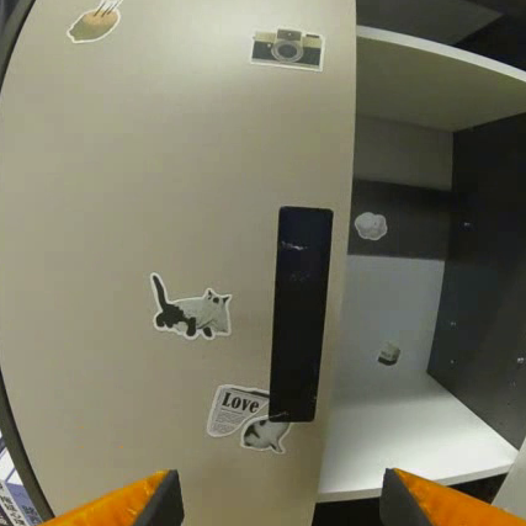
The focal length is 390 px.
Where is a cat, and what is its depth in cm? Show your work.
Pixel: (196, 317)
Edge pixels: (156, 301), (229, 321)
Size in the image = √((229 − 156)² + (321 − 301)²) = 76 px
Real size ≈ 4.8 cm
Depth = focal length × real size / size in the image = 390 × 4.8 / 76 = 24.6 cm
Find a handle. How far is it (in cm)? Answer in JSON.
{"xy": [306, 222], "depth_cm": 20.2}
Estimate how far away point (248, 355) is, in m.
0.25
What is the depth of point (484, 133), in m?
0.42
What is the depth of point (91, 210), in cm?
21.5
